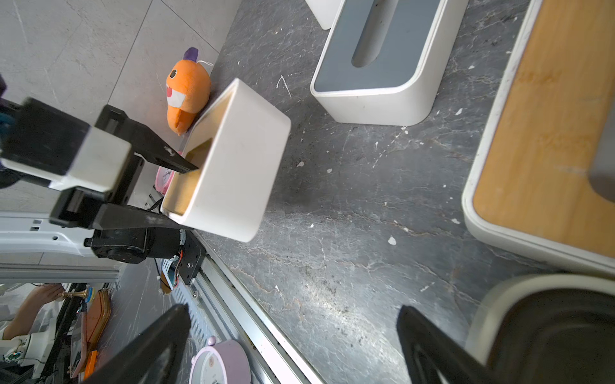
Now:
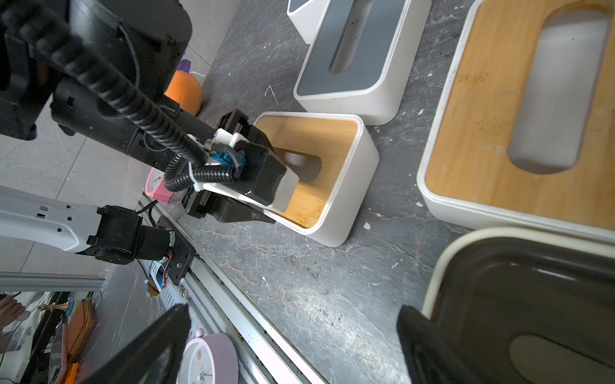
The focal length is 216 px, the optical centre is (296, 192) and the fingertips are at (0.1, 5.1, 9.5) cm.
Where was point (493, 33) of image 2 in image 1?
[568, 18]
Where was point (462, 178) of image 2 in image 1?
[523, 205]
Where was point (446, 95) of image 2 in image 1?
[503, 98]
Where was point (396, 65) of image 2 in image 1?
[434, 58]
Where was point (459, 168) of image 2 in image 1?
[519, 192]
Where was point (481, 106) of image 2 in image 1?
[550, 114]
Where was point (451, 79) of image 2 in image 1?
[509, 78]
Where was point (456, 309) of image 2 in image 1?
[517, 370]
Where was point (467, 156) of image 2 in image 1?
[531, 177]
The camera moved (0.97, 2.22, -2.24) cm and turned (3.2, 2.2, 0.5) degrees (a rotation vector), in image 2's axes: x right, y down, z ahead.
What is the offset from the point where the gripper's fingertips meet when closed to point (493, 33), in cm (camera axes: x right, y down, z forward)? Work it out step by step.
In image 1: (568, 18)
Lens distortion: small
Without the rotation = (568, 18) rotated by (-3.2, -2.2, -0.5) degrees = (536, 42)
Disparity in x = 536 - 493 = 43 px
Pixels from centre = 536 - 296 = 240 px
Depth = (focal length · move right - pixels from centre · move ahead) / disparity = (216 · 0.97 - 240 · (-2.24)) / 43 = (209.52 - (-537.6)) / 43 = 747.12 / 43 = 17.4 cm
Right of the camera ≈ 15.9 cm
Down from the camera ≈ -12.0 cm
From the fingertips = (right, down, depth) - fingertips = (15.9, -12.0, 17.4) - (0.1, 5.1, 9.5) = (15.8, -17.1, 7.9) cm
Between the fingers? no
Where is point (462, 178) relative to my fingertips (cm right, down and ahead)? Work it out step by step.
In image 1: (523, 205)
Lens distortion: small
Without the rotation = (523, 205) rotated by (-3.2, -2.2, -0.5) degrees = (507, 215)
Disparity in x = 507 - 462 = 45 px
Pixels from centre = 507 - 296 = 211 px
Depth = (focal length · move right - pixels from centre · move ahead) / disparity = (216 · 0.97 - 211 · (-2.24)) / 45 = (209.52 - (-472.64)) / 45 = 682.16 / 45 = 15.2 cm
Right of the camera = (x - centre x) · depth / focal length = (462 - 296) · 15.2 / 216 = 11.7 cm
Down from the camera = (y - centre y) · depth / focal length = (178 - 192) · 15.2 / 216 = -1.0 cm
From the fingertips = (right, down, depth) - fingertips = (11.7, -1.0, 15.2) - (0.1, 5.1, 9.5) = (11.6, -6.1, 5.7) cm
Between the fingers? no
